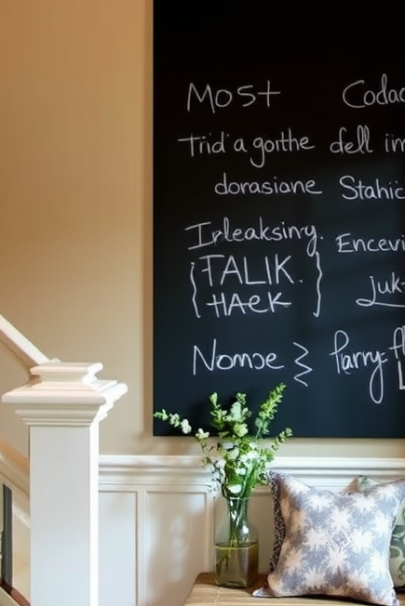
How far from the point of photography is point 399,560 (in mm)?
3286

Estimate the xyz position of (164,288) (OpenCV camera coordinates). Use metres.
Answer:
(-0.12, -0.05, 3.59)

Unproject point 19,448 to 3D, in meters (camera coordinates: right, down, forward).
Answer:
(-0.61, 0.49, 3.76)

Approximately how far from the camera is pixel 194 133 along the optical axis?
3.56m

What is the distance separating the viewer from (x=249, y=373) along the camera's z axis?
3.57m

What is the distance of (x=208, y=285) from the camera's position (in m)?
3.57

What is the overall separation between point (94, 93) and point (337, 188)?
2.78 ft

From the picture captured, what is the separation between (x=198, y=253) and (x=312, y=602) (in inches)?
44.7

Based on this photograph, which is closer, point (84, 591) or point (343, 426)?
point (84, 591)

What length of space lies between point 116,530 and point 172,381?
20.5 inches

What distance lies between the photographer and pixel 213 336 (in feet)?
11.7

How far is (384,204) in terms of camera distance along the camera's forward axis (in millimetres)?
3493

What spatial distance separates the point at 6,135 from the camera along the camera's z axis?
366cm

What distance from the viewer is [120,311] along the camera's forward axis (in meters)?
3.63

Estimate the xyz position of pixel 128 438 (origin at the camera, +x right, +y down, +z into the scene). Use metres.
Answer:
(-0.24, 0.44, 3.64)

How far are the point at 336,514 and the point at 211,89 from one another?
1385 millimetres

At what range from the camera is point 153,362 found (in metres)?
3.61

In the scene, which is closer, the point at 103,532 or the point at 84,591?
the point at 84,591

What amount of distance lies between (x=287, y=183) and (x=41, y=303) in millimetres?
889

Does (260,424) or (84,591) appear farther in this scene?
(260,424)

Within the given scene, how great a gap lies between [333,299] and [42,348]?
0.96 m
